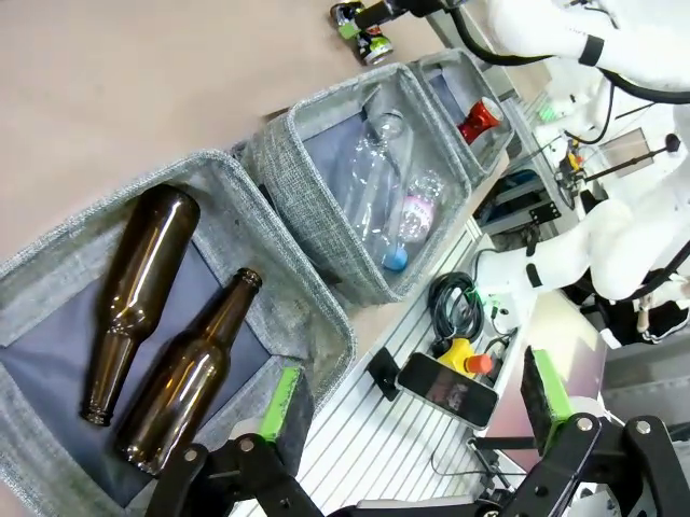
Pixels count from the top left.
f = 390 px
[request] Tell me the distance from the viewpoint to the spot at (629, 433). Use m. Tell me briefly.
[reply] Somewhere near 0.078m.
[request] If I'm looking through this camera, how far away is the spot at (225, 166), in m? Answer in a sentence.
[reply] I'd say 0.303m.
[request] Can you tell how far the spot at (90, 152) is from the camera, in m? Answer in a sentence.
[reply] The depth is 0.298m.
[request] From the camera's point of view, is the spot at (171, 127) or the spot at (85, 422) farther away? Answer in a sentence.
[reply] I think the spot at (171, 127).
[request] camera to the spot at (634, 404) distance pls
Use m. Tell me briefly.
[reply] Depth: 2.470m.
